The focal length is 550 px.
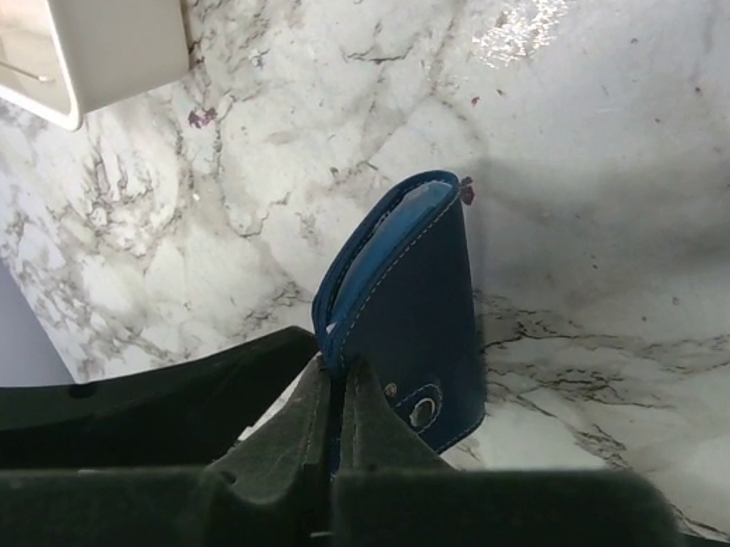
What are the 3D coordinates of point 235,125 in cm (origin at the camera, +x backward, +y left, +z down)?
(-25.5, 5.9, -6.7)

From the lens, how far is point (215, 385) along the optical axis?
0.190 m

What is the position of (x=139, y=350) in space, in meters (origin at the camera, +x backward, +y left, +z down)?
(-0.475, 0.195, 0.067)

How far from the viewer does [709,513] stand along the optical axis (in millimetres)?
180

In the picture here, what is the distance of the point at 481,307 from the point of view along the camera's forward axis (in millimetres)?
206

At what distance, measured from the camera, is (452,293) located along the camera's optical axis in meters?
0.168

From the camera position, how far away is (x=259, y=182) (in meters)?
0.261

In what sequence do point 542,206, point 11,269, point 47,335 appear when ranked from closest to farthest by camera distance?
point 542,206 < point 11,269 < point 47,335

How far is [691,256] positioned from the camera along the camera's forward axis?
15.0cm

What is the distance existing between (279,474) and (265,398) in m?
0.139

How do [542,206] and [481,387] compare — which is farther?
[481,387]

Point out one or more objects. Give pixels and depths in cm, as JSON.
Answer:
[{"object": "card holder", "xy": [421, 317], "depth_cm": 15.8}]

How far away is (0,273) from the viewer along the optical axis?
69.0 cm

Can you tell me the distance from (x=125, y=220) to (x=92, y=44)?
7.30 inches

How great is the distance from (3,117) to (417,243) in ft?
1.426

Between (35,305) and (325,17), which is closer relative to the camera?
(325,17)

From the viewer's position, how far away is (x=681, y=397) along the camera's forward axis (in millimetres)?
169

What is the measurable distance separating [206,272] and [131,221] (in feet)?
0.256
